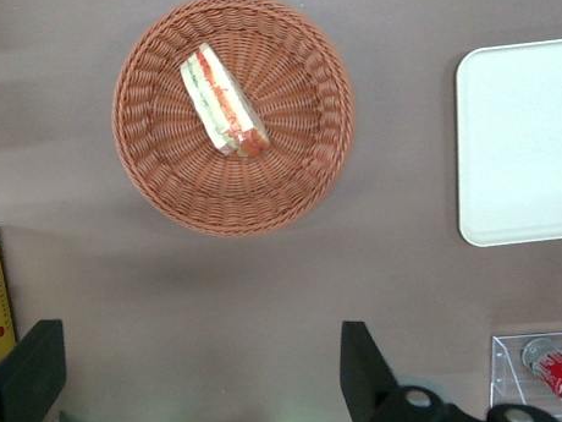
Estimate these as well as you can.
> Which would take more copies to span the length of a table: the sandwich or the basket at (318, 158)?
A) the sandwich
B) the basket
A) the sandwich
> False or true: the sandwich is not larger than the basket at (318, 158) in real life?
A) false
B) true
B) true
